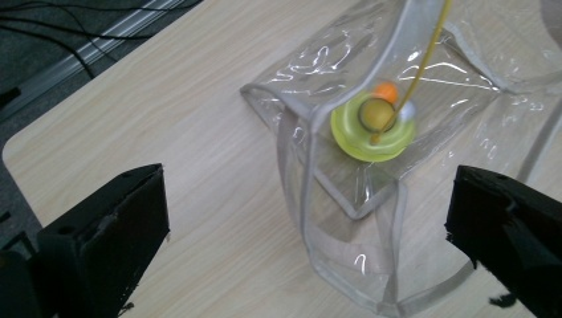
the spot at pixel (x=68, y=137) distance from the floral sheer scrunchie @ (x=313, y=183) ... no floral sheer scrunchie visible
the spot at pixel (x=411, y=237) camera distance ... 32 centimeters
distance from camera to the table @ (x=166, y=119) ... 35 centimeters
